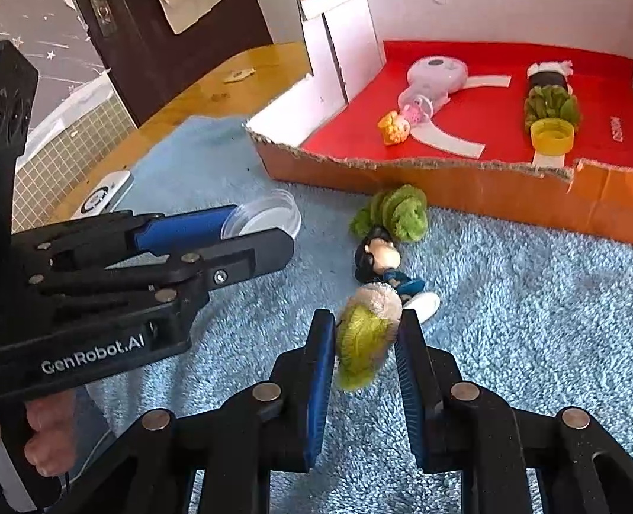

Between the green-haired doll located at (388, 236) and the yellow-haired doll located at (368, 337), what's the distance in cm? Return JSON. {"result_cm": 8.8}
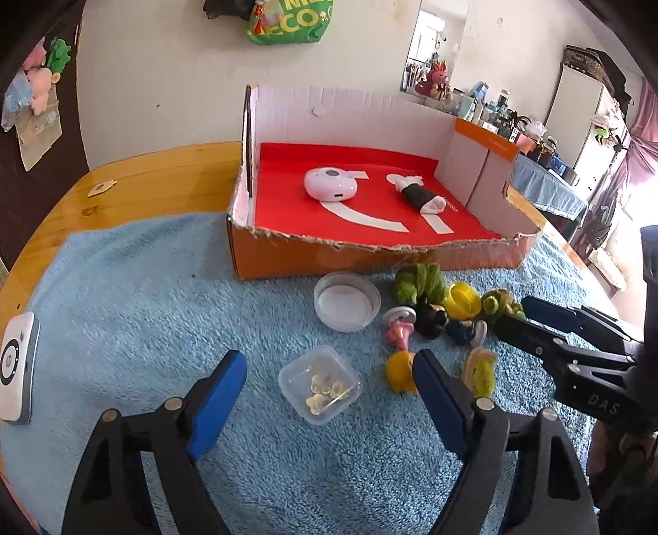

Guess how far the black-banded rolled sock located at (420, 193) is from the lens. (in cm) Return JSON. {"result_cm": 25.3}
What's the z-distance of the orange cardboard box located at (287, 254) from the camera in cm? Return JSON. {"result_cm": 14.2}
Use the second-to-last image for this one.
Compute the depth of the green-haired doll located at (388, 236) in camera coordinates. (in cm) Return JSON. {"result_cm": 18.3}
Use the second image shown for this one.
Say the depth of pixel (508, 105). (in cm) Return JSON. {"result_cm": 100.3}
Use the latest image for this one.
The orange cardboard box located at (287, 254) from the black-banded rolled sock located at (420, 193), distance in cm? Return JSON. {"result_cm": 18.6}
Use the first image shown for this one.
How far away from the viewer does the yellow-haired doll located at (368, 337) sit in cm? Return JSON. {"result_cm": 10.6}
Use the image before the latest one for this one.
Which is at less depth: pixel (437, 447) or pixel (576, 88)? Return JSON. {"result": "pixel (437, 447)"}
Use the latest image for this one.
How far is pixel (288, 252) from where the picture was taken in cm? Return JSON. {"result_cm": 14.1}
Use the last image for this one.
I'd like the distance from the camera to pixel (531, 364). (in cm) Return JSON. {"result_cm": 14.6}
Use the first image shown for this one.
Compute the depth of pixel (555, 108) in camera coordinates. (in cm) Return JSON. {"result_cm": 19.3}
